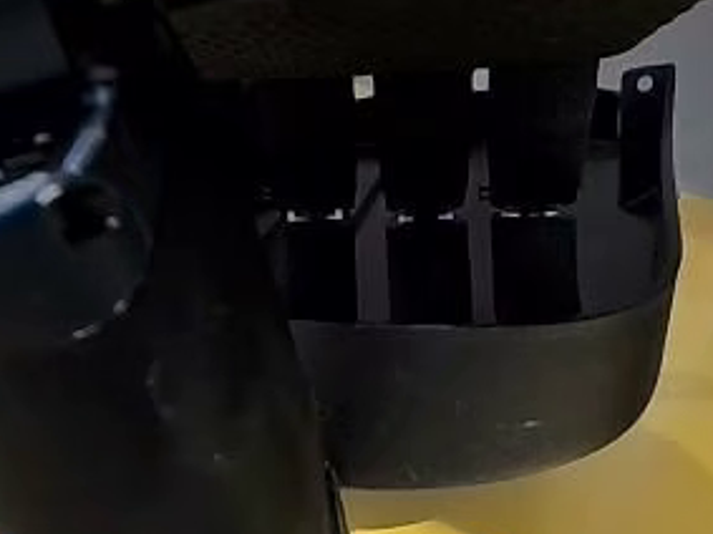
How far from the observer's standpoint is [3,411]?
64mm

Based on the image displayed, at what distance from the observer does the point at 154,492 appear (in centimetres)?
7.2

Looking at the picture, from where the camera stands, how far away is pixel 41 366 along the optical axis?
62mm

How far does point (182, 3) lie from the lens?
60 mm

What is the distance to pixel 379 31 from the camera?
6.6 centimetres

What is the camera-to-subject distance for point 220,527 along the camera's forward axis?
0.076m

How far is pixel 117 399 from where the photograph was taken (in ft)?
0.215

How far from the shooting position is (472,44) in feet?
0.225

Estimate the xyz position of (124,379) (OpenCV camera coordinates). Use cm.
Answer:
(-2.0, 1.0, 6.5)

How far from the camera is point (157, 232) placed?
0.061 metres
